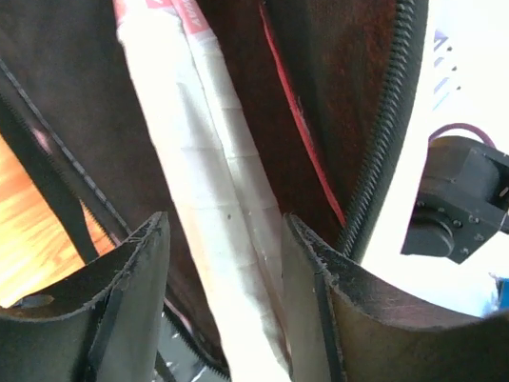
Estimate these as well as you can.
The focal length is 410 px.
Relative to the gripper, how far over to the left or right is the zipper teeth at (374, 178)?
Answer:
I'd say 0.045 meters right.
